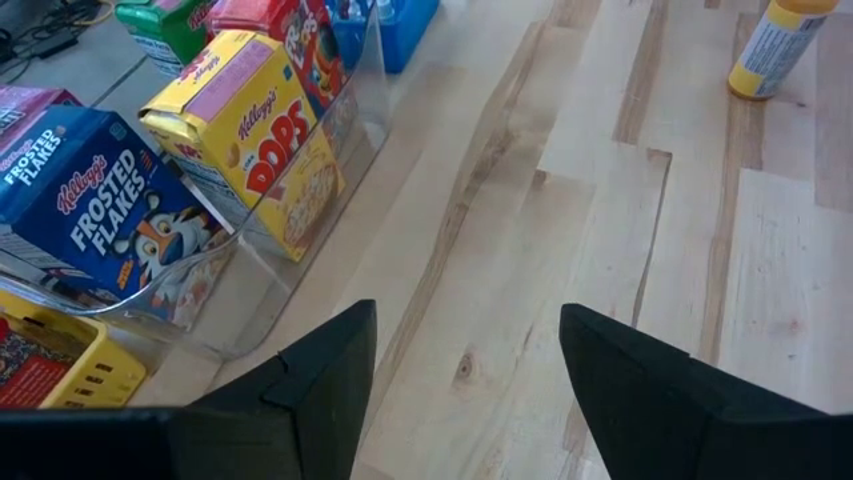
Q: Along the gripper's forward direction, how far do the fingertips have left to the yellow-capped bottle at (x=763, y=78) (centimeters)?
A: To be level with the yellow-capped bottle at (x=763, y=78), the gripper must still advance 23.6 centimeters.
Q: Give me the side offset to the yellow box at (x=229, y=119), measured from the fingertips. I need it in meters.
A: Taken left-right from the claw, the yellow box at (x=229, y=119) is located 0.108 meters to the left.
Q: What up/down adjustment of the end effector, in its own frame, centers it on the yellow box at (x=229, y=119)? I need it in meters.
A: For the arm to point straight at the yellow box at (x=229, y=119), its up/down shift in the gripper's frame is 0.041 meters up.
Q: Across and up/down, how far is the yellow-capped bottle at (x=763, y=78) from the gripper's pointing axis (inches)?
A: Aligning the claw with the yellow-capped bottle at (x=763, y=78) in the gripper frame takes 9.0 inches to the right and 2.5 inches up.
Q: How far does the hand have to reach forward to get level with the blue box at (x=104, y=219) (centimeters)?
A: Projected onto the approach axis, the distance from the fingertips to the blue box at (x=104, y=219) comes to 10.7 centimeters.
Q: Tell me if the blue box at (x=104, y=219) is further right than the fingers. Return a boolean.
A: False
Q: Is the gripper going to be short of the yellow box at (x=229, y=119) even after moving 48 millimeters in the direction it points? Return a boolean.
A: True
